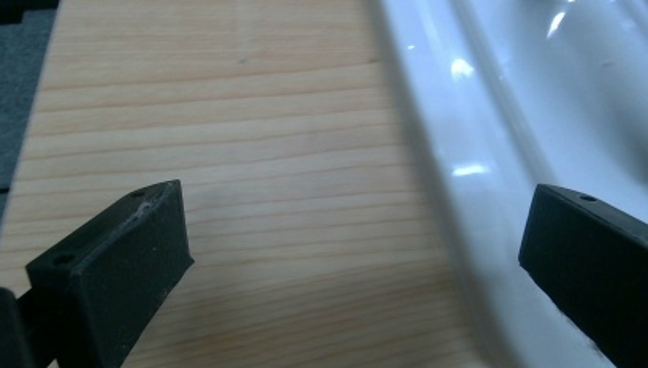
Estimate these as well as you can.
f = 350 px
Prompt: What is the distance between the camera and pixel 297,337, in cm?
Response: 10.8 cm

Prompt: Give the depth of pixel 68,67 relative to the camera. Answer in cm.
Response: 14.3 cm

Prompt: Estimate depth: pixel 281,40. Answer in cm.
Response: 15.4 cm

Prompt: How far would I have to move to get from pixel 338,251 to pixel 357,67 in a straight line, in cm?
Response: 8.1 cm

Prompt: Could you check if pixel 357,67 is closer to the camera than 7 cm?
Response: nope

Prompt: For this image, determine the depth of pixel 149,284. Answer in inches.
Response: 2.8 in

